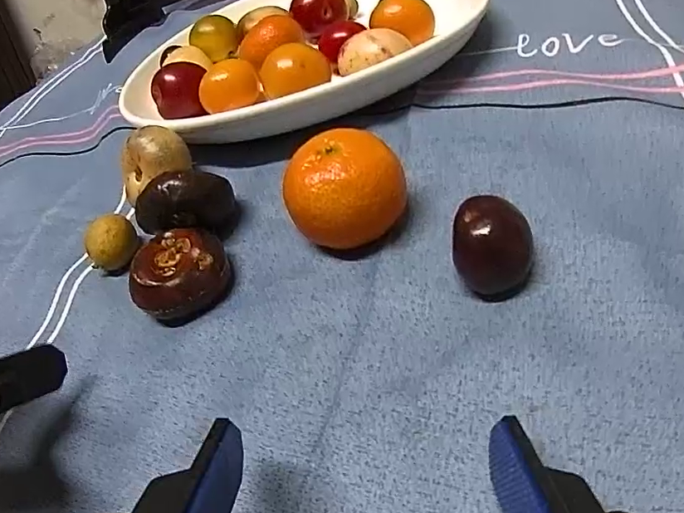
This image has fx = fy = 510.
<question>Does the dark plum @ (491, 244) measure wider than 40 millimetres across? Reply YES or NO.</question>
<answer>NO</answer>
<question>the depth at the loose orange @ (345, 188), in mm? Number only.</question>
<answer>171</answer>
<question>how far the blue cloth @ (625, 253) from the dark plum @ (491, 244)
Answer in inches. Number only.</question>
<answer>2.0</answer>
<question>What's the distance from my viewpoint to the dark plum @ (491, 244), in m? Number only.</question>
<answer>0.151</answer>
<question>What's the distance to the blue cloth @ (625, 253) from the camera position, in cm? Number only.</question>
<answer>15.8</answer>
